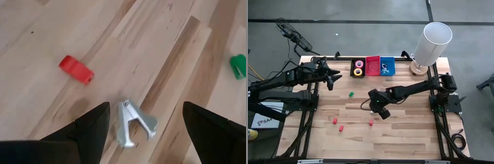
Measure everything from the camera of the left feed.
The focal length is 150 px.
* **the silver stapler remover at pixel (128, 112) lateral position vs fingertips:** 2 cm to the left
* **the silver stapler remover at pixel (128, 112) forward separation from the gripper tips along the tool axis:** 6 cm
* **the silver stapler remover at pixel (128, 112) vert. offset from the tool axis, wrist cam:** 4 cm down
